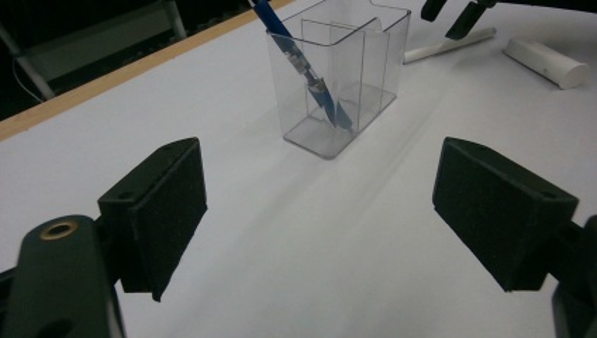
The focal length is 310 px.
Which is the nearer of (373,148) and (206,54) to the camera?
(373,148)

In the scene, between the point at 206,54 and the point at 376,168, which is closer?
the point at 376,168

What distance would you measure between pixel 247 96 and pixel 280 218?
182mm

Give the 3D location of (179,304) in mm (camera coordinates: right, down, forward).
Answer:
(-72, 83, 185)

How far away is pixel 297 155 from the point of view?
27.3 centimetres

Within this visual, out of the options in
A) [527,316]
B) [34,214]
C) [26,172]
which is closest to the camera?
[527,316]

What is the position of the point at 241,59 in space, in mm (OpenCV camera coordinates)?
(-77, -151, 424)

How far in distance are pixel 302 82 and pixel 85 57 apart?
1718mm

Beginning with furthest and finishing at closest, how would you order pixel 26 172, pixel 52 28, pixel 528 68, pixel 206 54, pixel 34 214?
pixel 52 28
pixel 206 54
pixel 528 68
pixel 26 172
pixel 34 214

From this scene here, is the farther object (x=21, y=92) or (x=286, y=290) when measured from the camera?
(x=21, y=92)

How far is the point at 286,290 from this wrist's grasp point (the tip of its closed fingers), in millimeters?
101

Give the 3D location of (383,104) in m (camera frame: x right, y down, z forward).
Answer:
(0.087, -0.063, 0.305)

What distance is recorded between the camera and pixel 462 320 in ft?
0.54

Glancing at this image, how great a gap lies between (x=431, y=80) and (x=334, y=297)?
0.27 m

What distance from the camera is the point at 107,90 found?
0.39 metres

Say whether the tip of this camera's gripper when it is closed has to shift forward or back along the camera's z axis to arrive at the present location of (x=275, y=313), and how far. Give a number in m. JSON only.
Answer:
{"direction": "forward", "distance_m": 0.064}

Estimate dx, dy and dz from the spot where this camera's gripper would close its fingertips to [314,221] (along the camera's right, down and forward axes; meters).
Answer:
(0.002, 0.032, 0.108)

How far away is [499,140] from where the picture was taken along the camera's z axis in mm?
265

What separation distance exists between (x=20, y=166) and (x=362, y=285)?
33.7 centimetres

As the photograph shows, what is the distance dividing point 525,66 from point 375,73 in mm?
218

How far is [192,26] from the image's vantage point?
71.25 inches

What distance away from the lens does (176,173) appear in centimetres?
8.2

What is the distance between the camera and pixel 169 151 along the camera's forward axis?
0.09m

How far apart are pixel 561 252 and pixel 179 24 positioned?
1.97 meters

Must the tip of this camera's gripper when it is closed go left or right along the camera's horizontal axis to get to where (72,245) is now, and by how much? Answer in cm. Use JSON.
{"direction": "left", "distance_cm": 5.6}

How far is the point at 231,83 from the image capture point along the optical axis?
1.239ft

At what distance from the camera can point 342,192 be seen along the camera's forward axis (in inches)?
9.36
